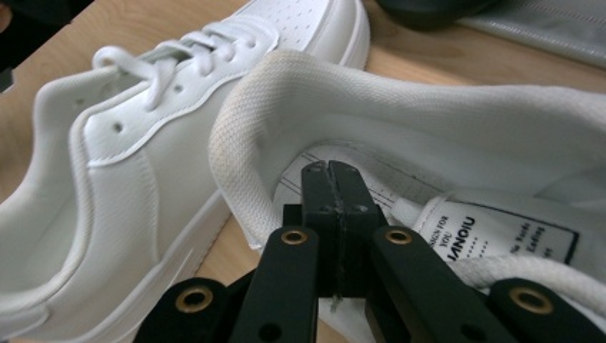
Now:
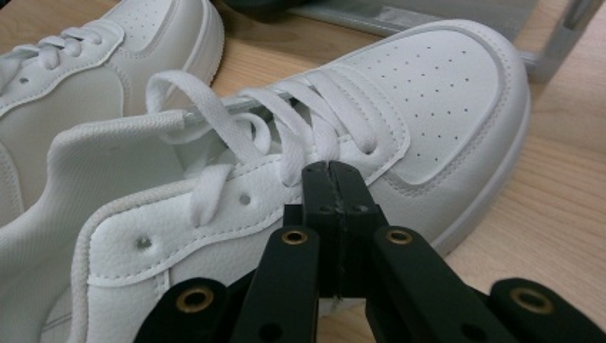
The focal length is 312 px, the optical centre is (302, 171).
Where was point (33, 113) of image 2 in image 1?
[184, 128]
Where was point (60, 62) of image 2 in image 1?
[214, 67]
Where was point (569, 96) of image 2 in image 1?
out of view
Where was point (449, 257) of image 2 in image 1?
out of view
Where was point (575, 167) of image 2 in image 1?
out of view
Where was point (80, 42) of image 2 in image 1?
[232, 43]
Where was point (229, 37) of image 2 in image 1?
[372, 45]
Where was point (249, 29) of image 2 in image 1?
[393, 36]
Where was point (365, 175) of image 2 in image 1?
out of view
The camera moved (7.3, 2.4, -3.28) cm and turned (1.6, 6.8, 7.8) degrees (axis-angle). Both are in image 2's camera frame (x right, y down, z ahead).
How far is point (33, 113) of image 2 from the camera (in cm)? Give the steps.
Same point in image 1: (184, 128)
Lens distortion: small
Corrected for the turn = (184, 128) rotated by (-1.6, -6.8, -7.8) degrees = (135, 155)
Shift in x = 135 - 33 = 102 px
Pixels from centre = 135 - 302 = -167 px
Depth = (focal length * move right - pixels from centre * move ahead) / shift = (312 * 7.3 - (-167) * (-3.28)) / 102 = (2277.6 - 547.76) / 102 = 1729.84 / 102 = 17.0 cm
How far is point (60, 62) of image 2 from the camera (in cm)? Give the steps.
Same point in image 1: (214, 67)
Lens distortion: small
Corrected for the turn = (214, 67) rotated by (-1.6, -6.8, -7.8) degrees = (160, 88)
Shift in x = 160 - 60 = 100 px
Pixels from centre = 160 - 302 = -142 px
Depth = (focal length * move right - pixels from centre * move ahead) / shift = (312 * 7.3 - (-142) * (-3.28)) / 100 = (2277.6 - 465.76) / 100 = 1811.84 / 100 = 18.1 cm
